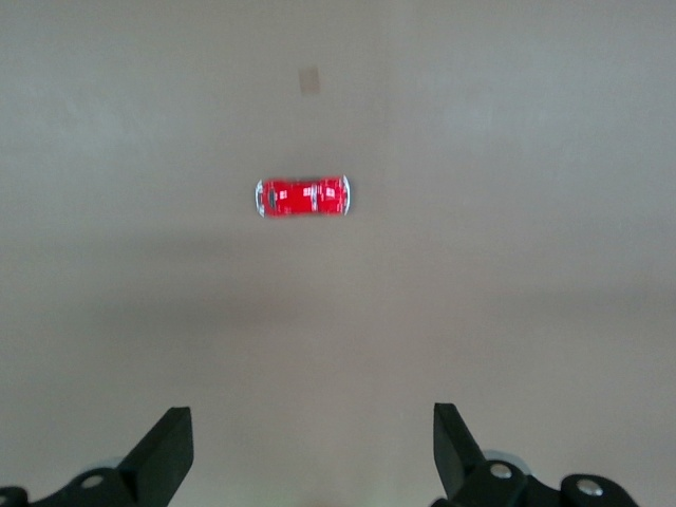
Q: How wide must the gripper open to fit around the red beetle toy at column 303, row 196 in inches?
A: It measures about 1.6 in.
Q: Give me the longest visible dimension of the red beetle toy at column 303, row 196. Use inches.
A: I'd say 4.6 in.
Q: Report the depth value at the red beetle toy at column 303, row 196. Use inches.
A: About 19.9 in.
